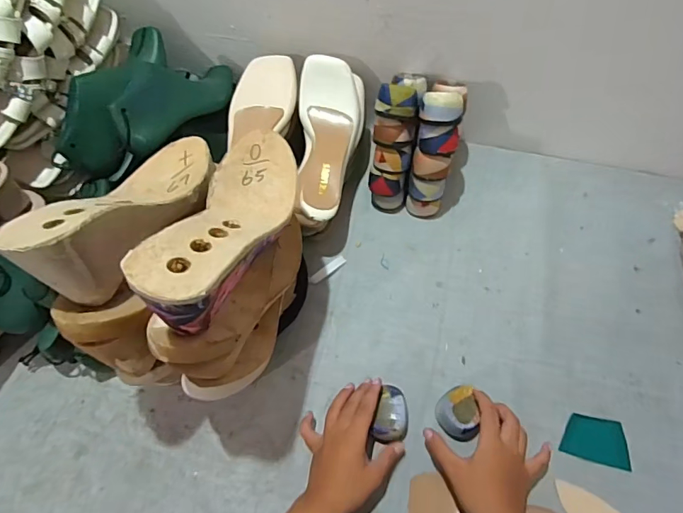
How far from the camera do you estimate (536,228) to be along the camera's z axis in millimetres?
687

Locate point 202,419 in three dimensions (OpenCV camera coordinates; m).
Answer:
(-0.176, 0.207, 0.583)

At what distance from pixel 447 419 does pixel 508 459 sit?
7.9cm

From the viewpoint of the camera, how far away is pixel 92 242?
354 mm

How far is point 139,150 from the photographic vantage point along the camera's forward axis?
1.974 feet

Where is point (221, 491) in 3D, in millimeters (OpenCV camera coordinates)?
(-143, 279, 546)

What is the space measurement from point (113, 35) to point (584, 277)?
0.765 m

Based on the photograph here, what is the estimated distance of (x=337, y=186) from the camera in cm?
60.1

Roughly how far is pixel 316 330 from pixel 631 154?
0.557 metres

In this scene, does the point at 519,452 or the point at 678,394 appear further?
the point at 678,394

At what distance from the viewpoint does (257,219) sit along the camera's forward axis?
0.423m

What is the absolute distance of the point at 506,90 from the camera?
640mm

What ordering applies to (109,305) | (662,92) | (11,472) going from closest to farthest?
1. (109,305)
2. (11,472)
3. (662,92)

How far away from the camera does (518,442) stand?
506mm

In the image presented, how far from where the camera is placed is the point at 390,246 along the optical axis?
677mm

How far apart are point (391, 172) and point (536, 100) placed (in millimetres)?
238

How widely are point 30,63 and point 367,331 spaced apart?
1.740 ft

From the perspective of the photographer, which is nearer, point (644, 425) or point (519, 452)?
point (519, 452)

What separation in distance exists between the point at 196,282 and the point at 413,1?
0.441 m

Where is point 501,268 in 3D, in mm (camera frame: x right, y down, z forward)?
(231, 17, 664)

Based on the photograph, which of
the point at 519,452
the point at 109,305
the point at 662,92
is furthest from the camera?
the point at 662,92

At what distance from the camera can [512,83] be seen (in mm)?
631

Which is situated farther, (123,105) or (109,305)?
(123,105)
